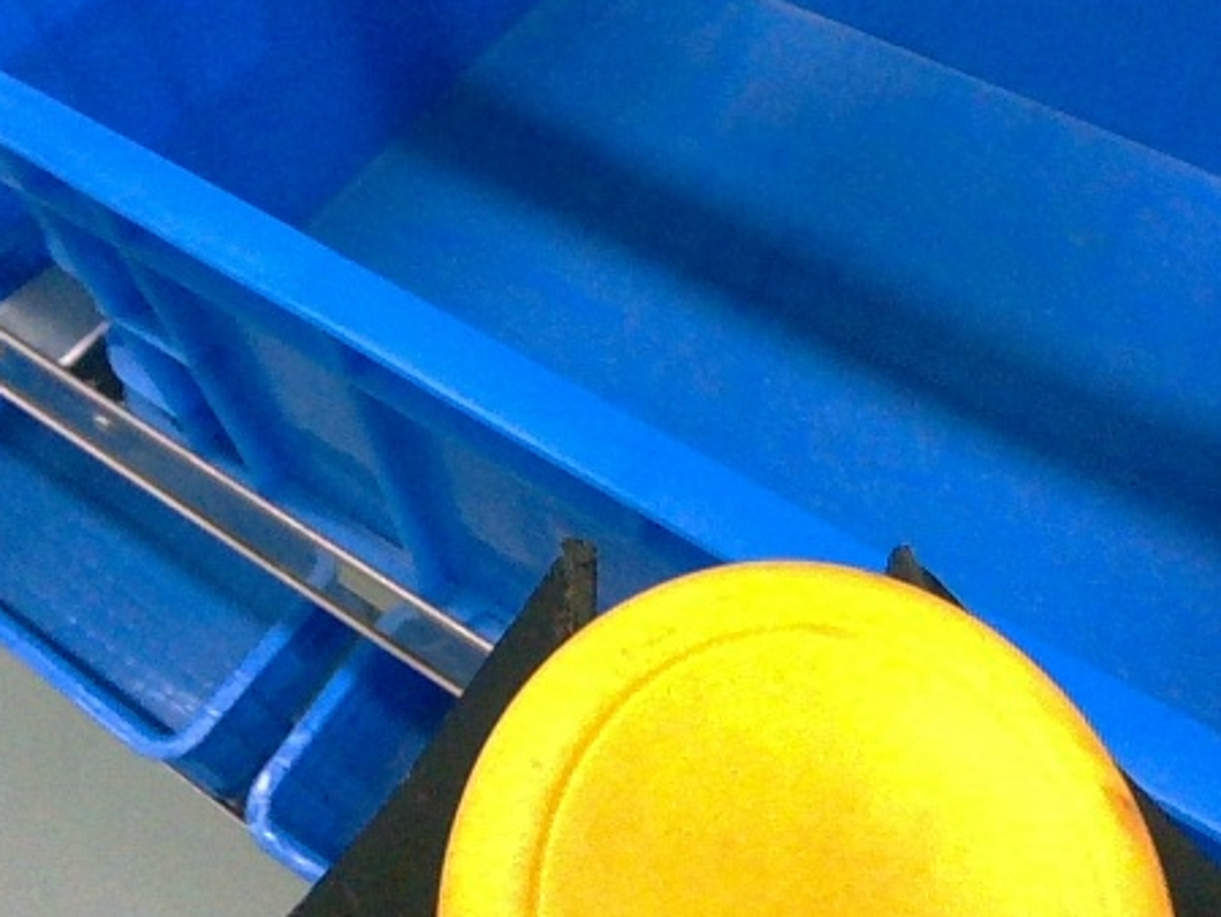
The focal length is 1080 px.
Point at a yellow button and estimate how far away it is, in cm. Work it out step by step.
Position in the image: (793, 769)
Endpoints: (476, 769), (1116, 769)
Size in pixels = 1116 - 476 = 640 px
True size: about 3.8 cm
Depth = focal length * true size / size in pixels = 1080 * 3.8 / 640 = 6.4 cm
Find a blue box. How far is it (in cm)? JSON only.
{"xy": [685, 120], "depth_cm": 45.2}
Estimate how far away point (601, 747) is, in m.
0.06
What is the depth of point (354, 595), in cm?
35.3
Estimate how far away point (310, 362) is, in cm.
23.4
